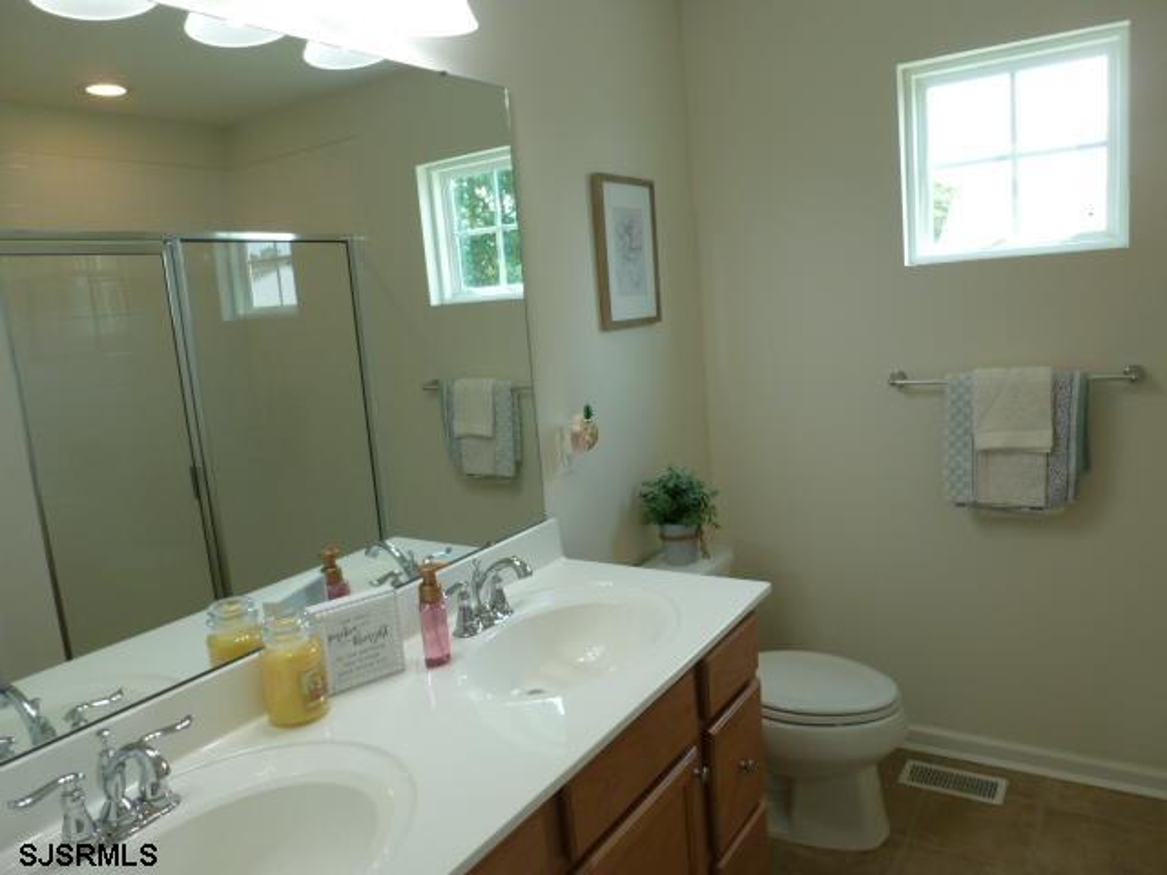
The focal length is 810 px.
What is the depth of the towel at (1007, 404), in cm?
227.7
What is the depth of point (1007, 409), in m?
2.25
